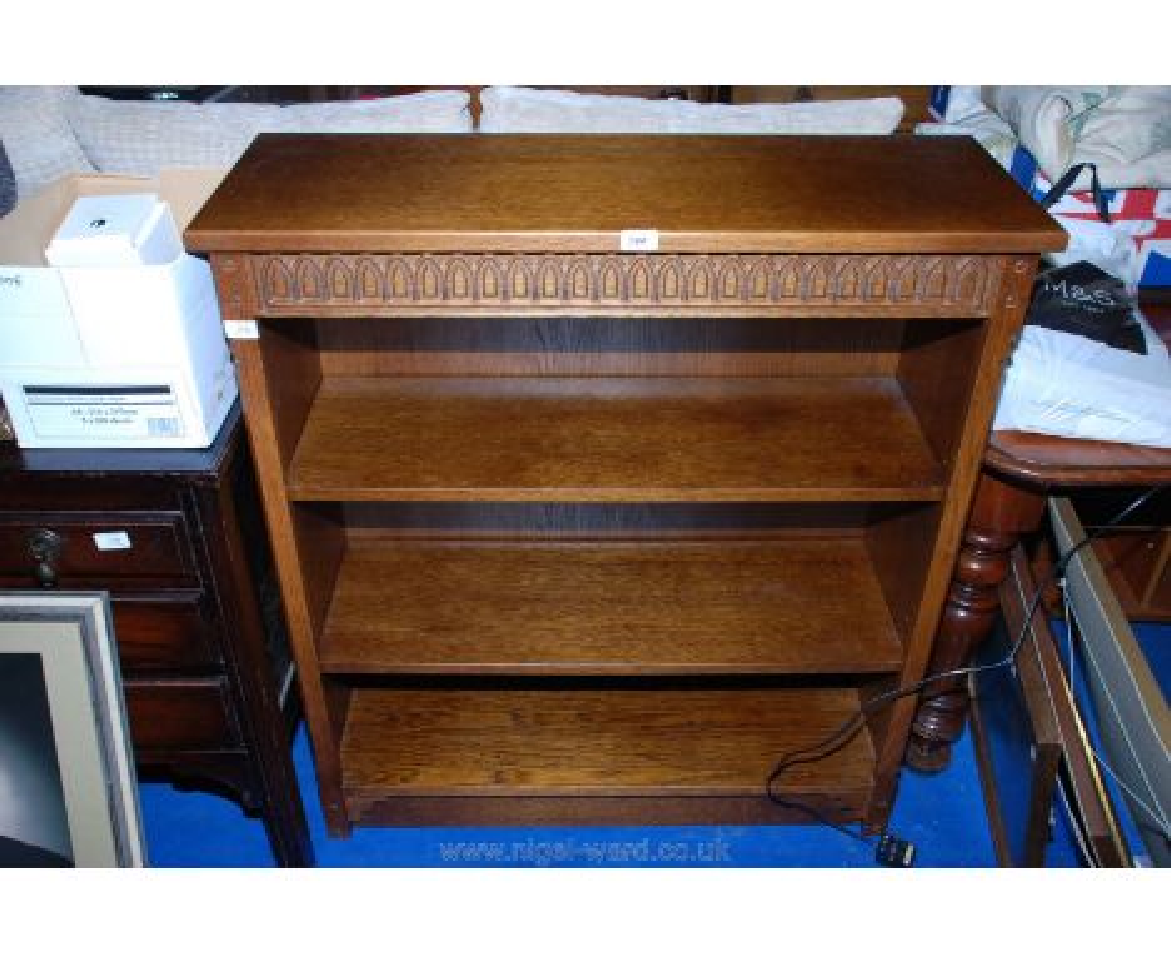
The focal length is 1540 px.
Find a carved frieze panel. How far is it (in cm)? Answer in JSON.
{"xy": [626, 284], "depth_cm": 153.8}
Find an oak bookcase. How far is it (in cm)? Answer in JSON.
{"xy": [616, 451], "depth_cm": 173.9}
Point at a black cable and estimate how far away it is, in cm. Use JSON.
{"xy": [917, 686], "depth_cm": 183.6}
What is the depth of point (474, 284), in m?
1.537
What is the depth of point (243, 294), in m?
1.547
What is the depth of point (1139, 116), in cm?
206.0
